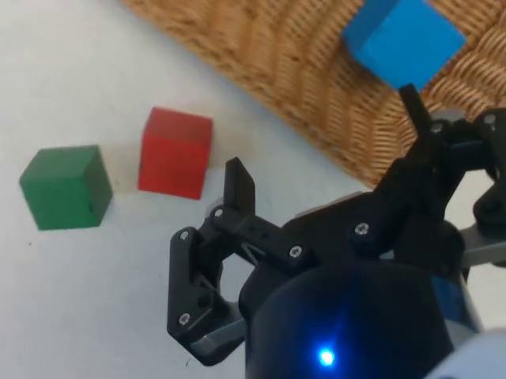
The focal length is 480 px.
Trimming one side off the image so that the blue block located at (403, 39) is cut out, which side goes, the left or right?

right

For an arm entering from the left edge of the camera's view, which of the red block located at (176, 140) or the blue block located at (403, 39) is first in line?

the red block

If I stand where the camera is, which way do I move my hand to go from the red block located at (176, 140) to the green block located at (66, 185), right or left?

left

